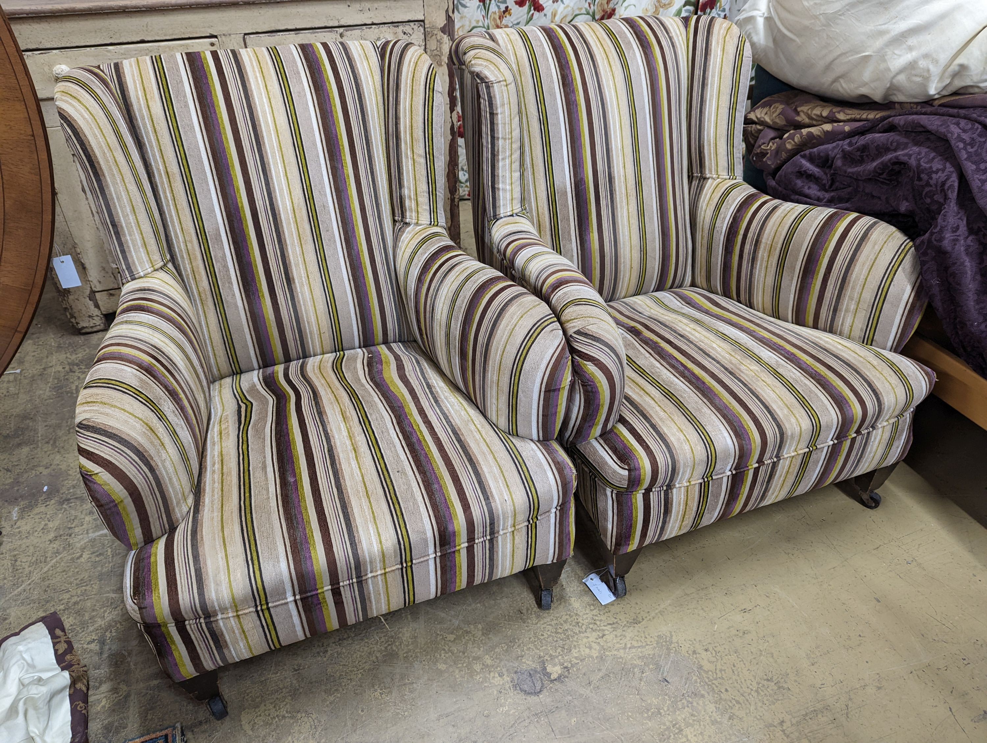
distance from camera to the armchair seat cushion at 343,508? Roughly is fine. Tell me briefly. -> 41 inches or so.
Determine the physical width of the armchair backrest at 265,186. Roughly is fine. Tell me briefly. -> Around 26 inches across.
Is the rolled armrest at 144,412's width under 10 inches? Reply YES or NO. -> YES
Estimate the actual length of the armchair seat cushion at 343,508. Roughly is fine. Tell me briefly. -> About 25 inches.
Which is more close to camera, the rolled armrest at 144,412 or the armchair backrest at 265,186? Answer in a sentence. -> It looks like the rolled armrest is nearer.
